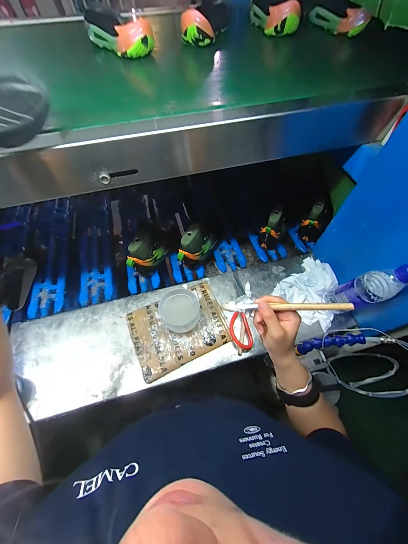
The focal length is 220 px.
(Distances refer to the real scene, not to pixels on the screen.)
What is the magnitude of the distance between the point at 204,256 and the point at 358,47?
0.642m

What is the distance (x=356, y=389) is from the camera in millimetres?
496

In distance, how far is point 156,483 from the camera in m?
0.215

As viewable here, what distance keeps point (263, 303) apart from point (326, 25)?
76.1 centimetres

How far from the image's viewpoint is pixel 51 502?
0.205 m

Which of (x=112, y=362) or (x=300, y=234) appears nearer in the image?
(x=112, y=362)

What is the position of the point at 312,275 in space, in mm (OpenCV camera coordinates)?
(314, 11, 629)

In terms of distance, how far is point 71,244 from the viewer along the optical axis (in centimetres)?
76.9

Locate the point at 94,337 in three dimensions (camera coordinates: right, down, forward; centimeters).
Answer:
(-27.9, 16.7, 55.4)

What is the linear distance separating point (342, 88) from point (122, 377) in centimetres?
93.4

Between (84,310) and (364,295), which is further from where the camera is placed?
(84,310)

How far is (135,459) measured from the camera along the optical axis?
236 mm

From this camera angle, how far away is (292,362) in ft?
1.127

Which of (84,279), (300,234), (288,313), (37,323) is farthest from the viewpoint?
(300,234)

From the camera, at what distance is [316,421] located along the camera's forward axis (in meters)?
0.356

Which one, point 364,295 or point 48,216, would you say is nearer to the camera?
point 364,295

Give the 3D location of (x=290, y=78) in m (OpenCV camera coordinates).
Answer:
(0.260, -0.579, 0.649)

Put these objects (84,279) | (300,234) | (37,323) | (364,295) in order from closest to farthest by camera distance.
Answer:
1. (364,295)
2. (37,323)
3. (84,279)
4. (300,234)

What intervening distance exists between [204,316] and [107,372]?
26.4 cm

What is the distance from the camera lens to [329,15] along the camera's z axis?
55.6cm

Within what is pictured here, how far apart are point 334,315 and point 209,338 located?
0.353 meters

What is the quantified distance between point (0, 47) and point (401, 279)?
108.6 cm

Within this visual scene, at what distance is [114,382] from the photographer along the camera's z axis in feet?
1.630
